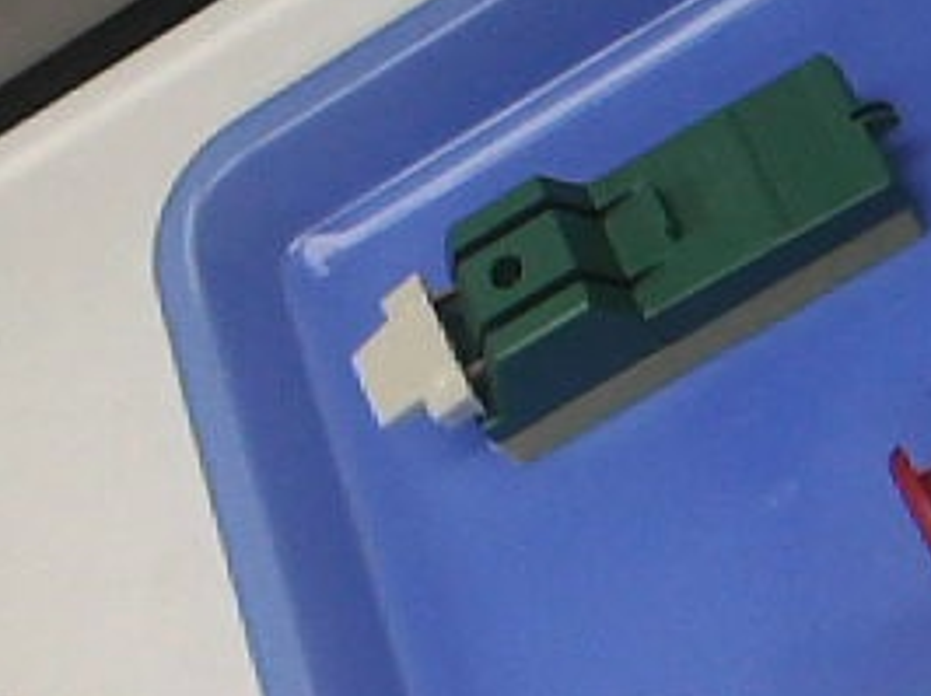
Estimate the green block near (600, 288)'s real width, not how big it looks in the image.
(a) 22.8 centimetres (b) 10.6 centimetres (c) 2.3 centimetres (d) 4.9 centimetres
d
From end to end, how long is the green block near (600, 288)?
(a) 2.1 centimetres (b) 3.7 centimetres (c) 6.6 centimetres (d) 11.7 centimetres
d
